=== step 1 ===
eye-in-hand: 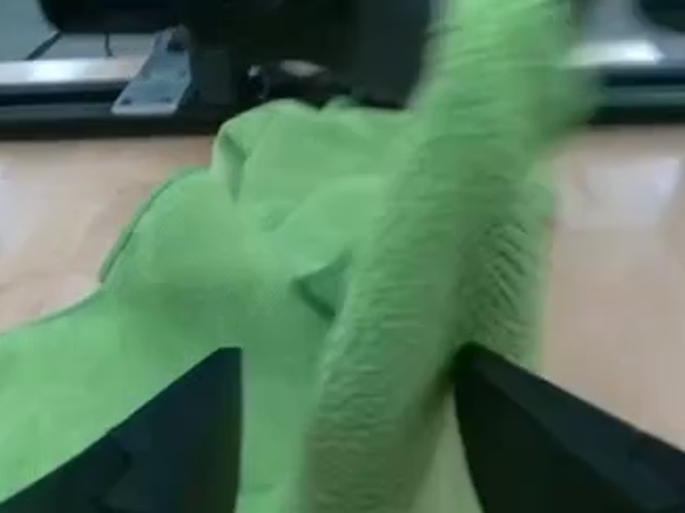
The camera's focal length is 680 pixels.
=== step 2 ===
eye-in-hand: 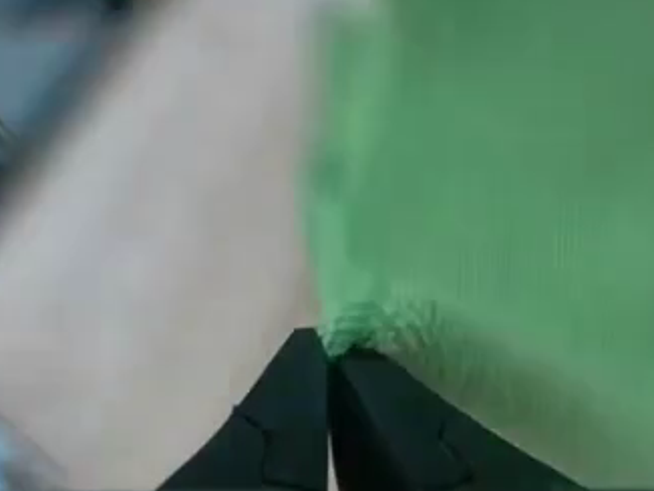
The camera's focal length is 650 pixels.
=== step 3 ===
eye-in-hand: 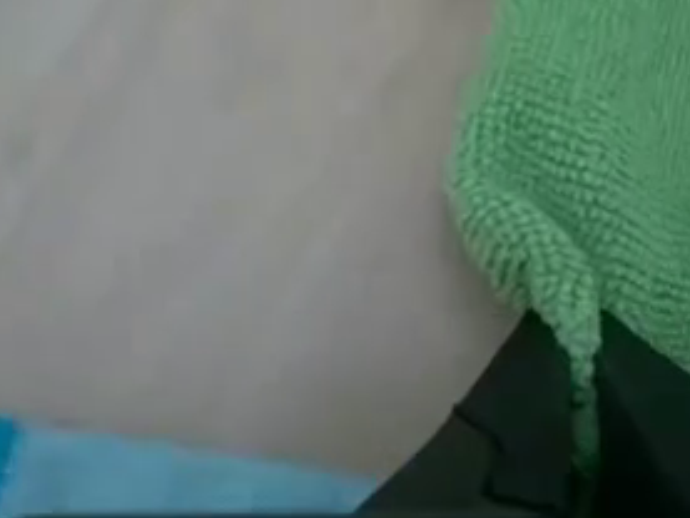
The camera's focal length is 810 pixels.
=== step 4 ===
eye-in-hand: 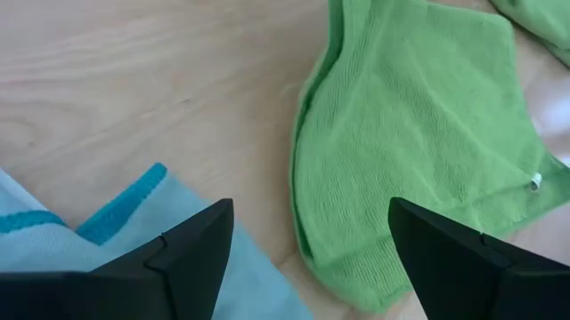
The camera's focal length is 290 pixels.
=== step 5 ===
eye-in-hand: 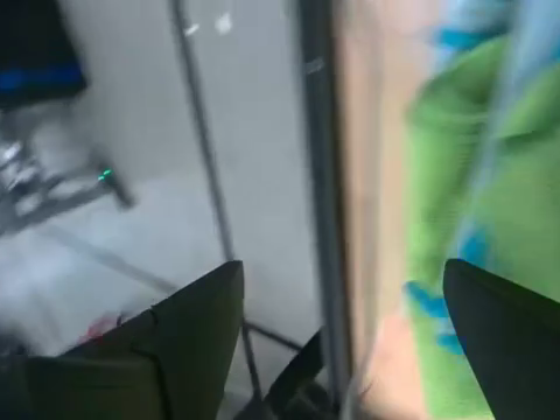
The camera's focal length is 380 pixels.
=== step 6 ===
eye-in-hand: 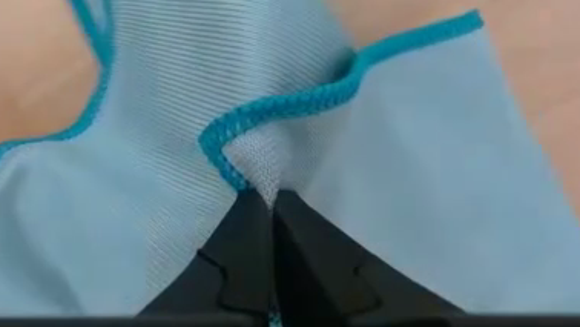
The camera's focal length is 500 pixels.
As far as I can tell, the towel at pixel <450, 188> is 15 centimeters from the camera.
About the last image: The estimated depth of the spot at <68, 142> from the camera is 15 centimeters.
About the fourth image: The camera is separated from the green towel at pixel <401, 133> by 20 centimeters.
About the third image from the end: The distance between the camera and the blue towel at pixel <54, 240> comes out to 9 centimeters.
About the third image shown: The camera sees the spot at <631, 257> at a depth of 11 centimeters.
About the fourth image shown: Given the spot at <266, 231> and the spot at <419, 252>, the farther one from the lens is the spot at <266, 231>.
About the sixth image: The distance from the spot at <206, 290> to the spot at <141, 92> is 9 centimeters.
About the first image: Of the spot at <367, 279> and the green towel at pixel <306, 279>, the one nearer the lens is the spot at <367, 279>.
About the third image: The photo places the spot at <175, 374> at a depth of 12 centimeters.
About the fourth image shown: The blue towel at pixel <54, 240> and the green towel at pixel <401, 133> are 19 centimeters apart.
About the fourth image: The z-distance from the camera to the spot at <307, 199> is 16 centimeters.
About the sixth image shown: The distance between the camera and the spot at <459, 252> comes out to 15 centimeters.
